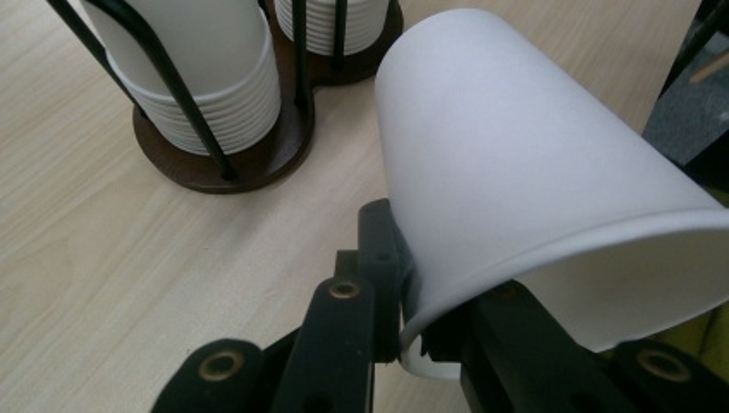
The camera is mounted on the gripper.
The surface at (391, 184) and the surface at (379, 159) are 13 centimeters apart.
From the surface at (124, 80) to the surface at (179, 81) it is 5 centimeters.
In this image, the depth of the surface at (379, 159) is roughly 24 centimeters.
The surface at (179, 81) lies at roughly 14 centimeters from the camera.
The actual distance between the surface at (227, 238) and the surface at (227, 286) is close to 3 centimeters.
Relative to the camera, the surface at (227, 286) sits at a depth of 20 centimeters.
